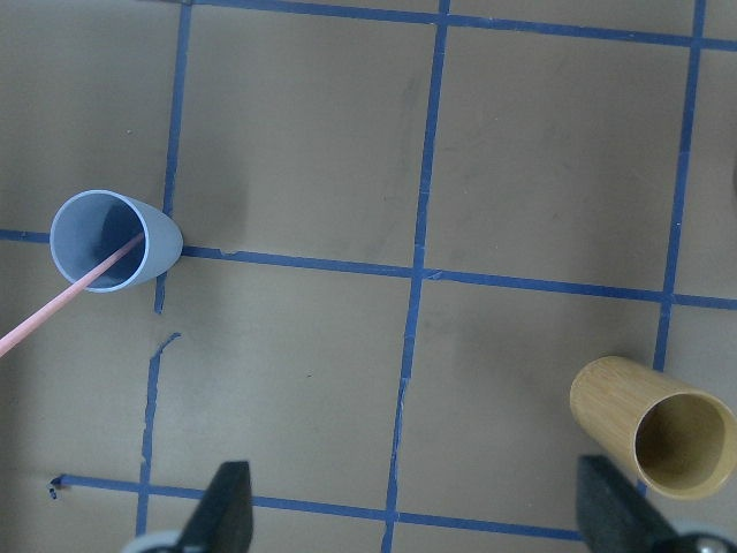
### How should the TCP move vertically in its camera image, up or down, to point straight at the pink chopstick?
Up

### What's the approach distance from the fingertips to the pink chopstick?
21.8 cm

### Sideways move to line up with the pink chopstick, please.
Left by 24.5 cm

